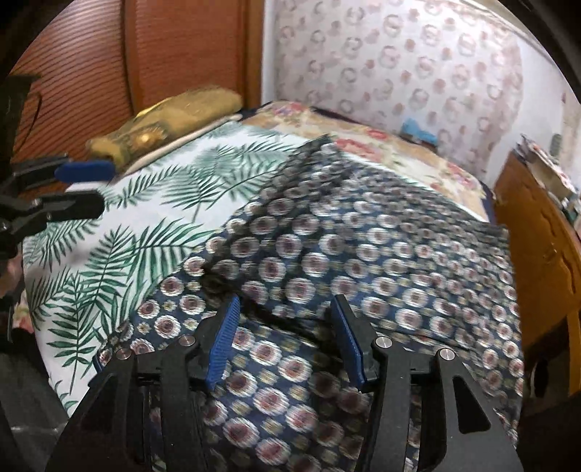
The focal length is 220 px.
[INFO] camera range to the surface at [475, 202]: 78.7cm
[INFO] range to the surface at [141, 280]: 16.6cm
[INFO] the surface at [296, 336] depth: 12.5cm
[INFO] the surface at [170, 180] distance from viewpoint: 26.7cm
